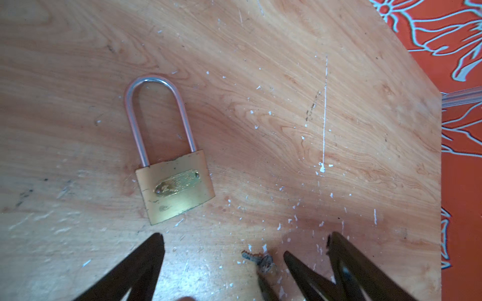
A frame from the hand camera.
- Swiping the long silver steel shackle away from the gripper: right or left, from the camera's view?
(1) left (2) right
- 1
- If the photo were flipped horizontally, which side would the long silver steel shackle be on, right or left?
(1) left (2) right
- 2
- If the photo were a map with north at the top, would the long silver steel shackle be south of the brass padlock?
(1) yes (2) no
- 2
